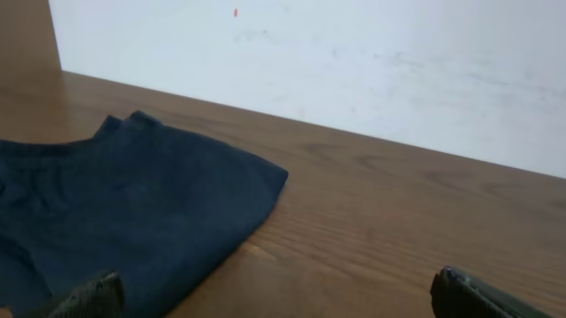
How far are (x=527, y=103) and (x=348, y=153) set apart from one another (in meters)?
0.31

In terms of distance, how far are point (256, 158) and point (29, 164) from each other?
8.90 inches

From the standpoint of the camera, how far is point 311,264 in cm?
32.3

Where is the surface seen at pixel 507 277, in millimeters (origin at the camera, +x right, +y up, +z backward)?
(243, -129, -351)

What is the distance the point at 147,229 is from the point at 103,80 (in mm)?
498

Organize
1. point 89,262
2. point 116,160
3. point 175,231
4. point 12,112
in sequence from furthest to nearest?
point 12,112, point 116,160, point 175,231, point 89,262

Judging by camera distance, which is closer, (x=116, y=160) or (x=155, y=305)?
(x=155, y=305)

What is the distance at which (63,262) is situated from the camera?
0.21 metres

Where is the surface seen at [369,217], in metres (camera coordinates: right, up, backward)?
(0.106, -0.072, -0.404)

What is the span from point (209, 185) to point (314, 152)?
0.748ft

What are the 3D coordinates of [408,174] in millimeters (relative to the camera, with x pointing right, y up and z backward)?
(195, -25, -513)

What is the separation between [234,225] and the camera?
1.026ft

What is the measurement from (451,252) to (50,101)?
632 mm

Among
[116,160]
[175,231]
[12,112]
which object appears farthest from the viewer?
[12,112]

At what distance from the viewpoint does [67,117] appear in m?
0.50

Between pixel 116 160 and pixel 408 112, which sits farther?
pixel 408 112

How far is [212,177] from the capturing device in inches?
13.72

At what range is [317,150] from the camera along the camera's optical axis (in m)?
0.53

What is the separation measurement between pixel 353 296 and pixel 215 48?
1.541 ft

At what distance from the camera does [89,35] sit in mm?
614

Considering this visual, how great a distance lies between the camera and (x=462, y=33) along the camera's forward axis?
0.51m

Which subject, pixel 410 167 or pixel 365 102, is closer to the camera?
pixel 410 167

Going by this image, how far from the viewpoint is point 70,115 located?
1.662 feet
